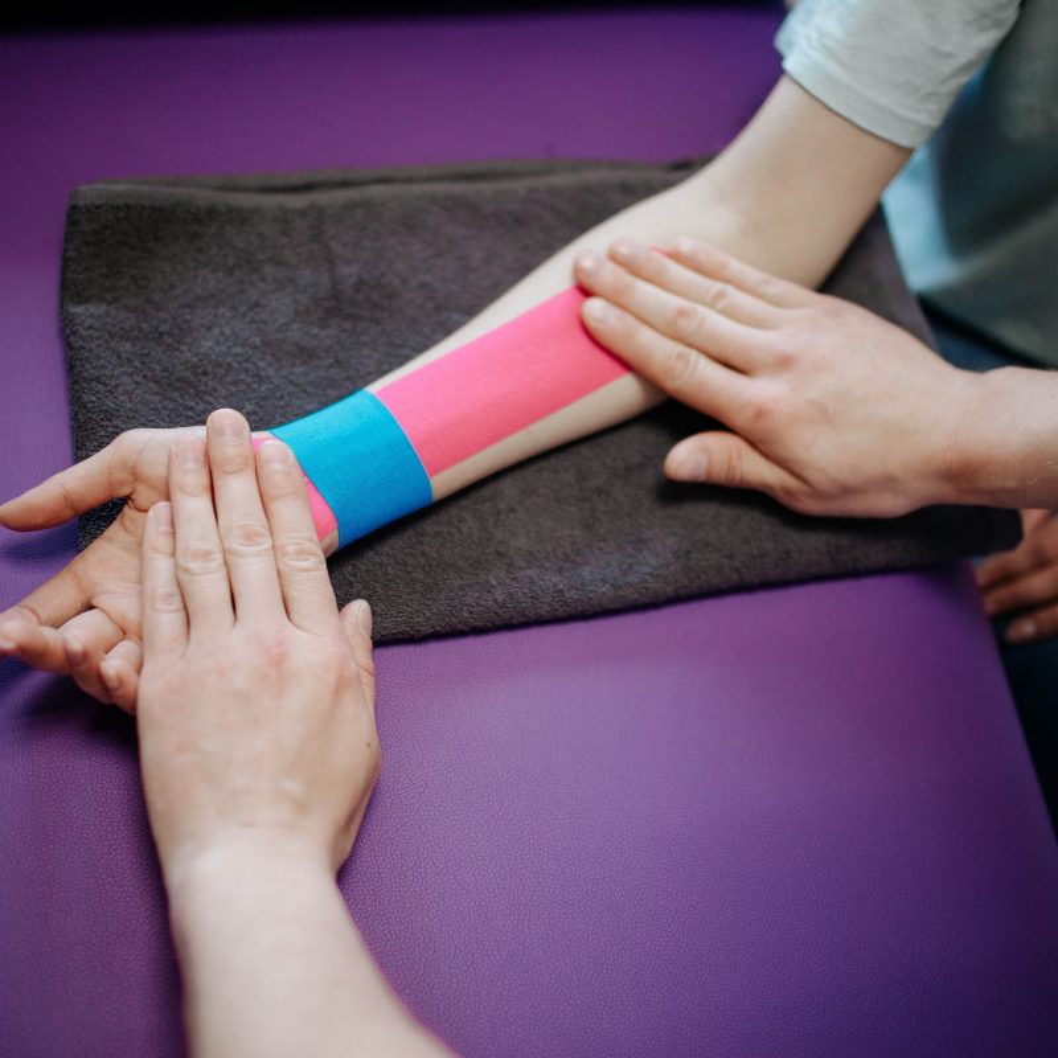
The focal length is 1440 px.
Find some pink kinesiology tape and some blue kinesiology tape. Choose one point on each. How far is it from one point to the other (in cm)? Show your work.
Pink kinesiology tape: at (484, 390), depth: about 58.7 cm
Blue kinesiology tape: at (359, 463), depth: about 56.9 cm
Offset in the image plane: about 5.8 cm
Depth offset = 58.7 - 56.9 = 1.8 cm
Distance = sqrt(offset in the image plane^2 + depth offset^2) = sqrt(5.8^2 + 1.8^2) = 6.1 cm
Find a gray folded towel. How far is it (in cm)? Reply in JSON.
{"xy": [386, 302], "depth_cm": 63.5}
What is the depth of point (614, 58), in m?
0.747
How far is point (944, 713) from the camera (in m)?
0.612
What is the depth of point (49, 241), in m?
0.632
